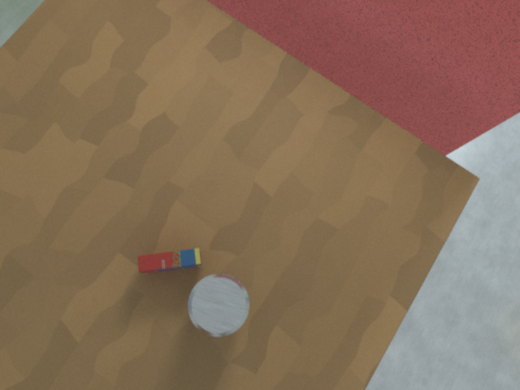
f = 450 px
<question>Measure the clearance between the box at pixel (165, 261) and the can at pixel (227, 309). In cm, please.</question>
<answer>1.9 cm</answer>
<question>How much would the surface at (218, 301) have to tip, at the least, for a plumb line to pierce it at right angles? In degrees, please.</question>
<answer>0°</answer>
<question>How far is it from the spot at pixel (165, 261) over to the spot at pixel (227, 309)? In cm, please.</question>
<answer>11.4 cm</answer>
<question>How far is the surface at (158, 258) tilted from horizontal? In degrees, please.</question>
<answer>0°</answer>
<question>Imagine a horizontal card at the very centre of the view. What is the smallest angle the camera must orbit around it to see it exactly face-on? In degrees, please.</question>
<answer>13°</answer>
